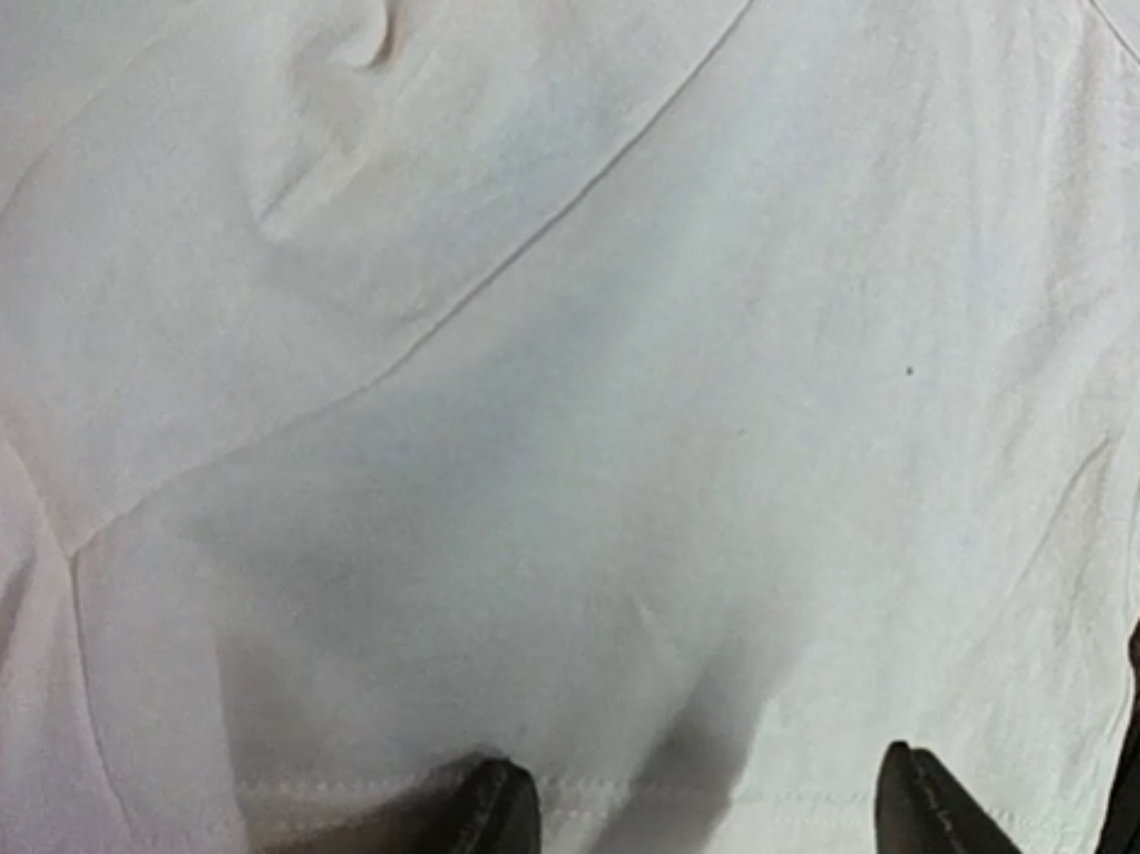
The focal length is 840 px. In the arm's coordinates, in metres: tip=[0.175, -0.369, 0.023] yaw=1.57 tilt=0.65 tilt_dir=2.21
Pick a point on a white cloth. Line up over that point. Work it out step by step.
White cloth: at (574, 250)
Where the gripper would land: (648, 745)
Offset right in the image ≈ -0.007 m
Offset up in the image ≈ 0.067 m
Image right, in the arm's axes = (cos(yaw), sin(yaw)) = (cos(1.57), sin(1.57)) = (0.001, 1.000)
Image up, in the arm's axes = (-sin(yaw), cos(yaw)) = (-1.000, 0.001)
Move = offset right × image right + offset up × image up = -0.007 × (0.001, 1.000) + 0.067 × (-1.000, 0.001) = (-0.067, -0.007) m
Goal = tip + move = (0.175, -0.369) + (-0.067, -0.007) = (0.108, -0.376) m
Length of the move = √((-0.067)² + (-0.007)²) = 0.067 m
Lined up already (within 0.02 m)? 0.067 ≥ 0.02, so no
